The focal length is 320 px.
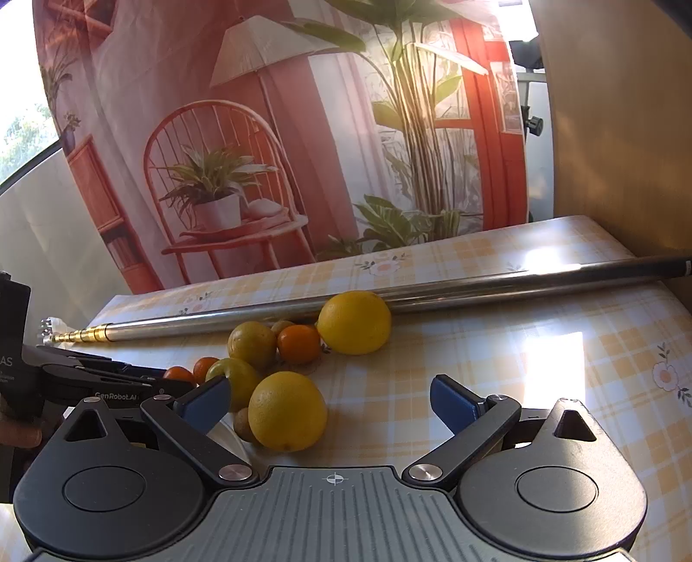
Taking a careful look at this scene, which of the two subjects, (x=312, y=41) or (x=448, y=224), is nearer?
(x=312, y=41)

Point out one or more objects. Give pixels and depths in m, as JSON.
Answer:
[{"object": "lemon", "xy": [288, 411], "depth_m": 0.198}]

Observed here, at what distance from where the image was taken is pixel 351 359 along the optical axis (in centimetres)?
28.2

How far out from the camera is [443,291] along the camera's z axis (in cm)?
28.4

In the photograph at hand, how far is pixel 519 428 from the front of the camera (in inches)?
3.06

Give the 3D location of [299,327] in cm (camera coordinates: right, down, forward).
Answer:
(-2.9, 2.2, 29.0)

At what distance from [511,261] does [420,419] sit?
22.5 cm

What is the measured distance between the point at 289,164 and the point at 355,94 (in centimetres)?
21.2

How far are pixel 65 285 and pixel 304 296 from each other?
4.178ft

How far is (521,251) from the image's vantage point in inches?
13.36

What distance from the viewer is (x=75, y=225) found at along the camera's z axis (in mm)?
969

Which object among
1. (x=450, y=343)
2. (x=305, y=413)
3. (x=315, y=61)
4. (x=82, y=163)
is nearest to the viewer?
(x=305, y=413)

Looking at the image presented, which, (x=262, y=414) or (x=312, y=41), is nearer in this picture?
(x=262, y=414)

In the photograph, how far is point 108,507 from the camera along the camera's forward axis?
37mm

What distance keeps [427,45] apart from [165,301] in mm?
656

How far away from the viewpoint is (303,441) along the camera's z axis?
0.20 m

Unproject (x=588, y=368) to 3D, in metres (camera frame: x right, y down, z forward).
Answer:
(0.201, 0.052, 0.190)

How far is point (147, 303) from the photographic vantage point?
1.694ft
